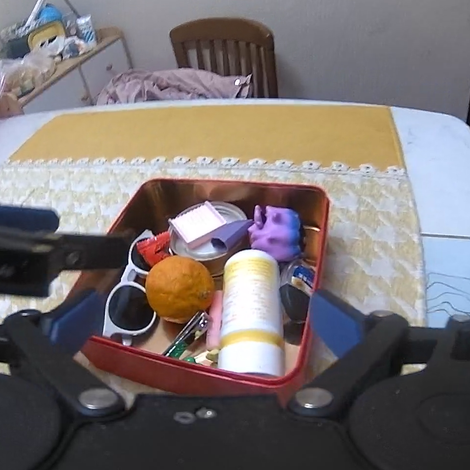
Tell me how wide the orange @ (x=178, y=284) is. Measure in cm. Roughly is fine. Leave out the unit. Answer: 5
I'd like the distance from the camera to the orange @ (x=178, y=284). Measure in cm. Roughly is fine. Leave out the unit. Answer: 27
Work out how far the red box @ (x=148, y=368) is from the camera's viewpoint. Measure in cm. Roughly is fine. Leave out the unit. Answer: 23
